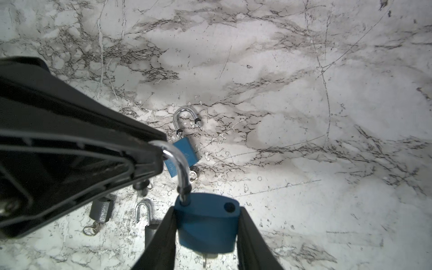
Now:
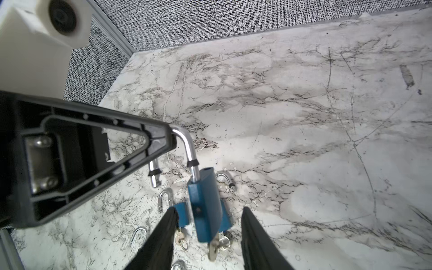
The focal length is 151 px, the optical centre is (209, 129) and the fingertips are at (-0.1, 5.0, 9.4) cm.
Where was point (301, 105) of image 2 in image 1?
[277, 25]
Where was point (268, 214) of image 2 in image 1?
[235, 145]
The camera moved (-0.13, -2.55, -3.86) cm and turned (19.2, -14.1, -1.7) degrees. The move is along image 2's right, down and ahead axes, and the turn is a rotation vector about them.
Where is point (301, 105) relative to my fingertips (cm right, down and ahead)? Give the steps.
In image 1: (277, 25)
Lens distortion: small, but non-square pixels can throw off triangulation
Depth ≈ 27.3 cm
Right of the camera ≈ 16.7 cm
Down from the camera ≈ -4.1 cm
From the fingertips = (right, down, depth) − fingertips = (16.7, -4.1, 27.3) − (-0.1, 5.0, 9.4) = (16.8, -9.1, 17.9) cm
Between the fingers? no
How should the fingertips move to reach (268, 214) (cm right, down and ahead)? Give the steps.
In image 1: (235, 145)
Lens distortion: small
Without the rotation = (235, 145) rotated by (-19.2, 14.1, 1.7) degrees = (280, 206)
Disparity in x = 280 − 268 = 12 px
Pixels from centre = 280 − 209 = 71 px
Depth = (focal length × move right − pixels from centre × move ahead) / disparity = (151 × (-0.13) − 71 × (-3.86)) / 12 = (-19.63 − (-274.06)) / 12 = 254.43 / 12 = 21.2 cm
Right of the camera ≈ 8.3 cm
Down from the camera ≈ 11.2 cm
From the fingertips = (right, down, depth) − fingertips = (8.3, 11.2, 21.2) − (-0.1, 5.0, 9.4) = (8.4, 6.2, 11.8) cm
Between the fingers? no
